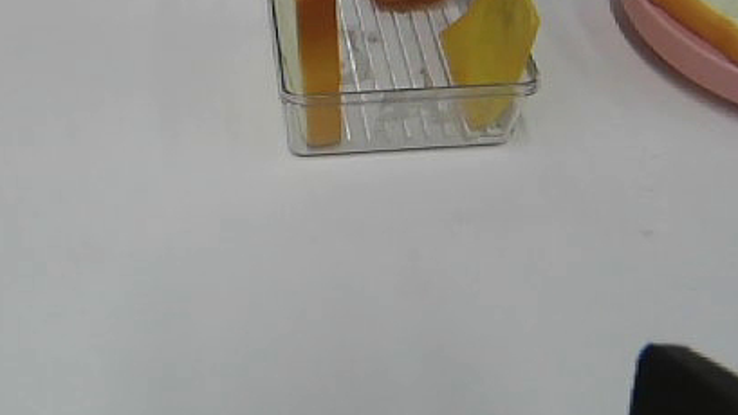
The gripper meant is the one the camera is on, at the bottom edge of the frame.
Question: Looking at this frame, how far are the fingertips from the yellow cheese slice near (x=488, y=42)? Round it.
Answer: 16 in

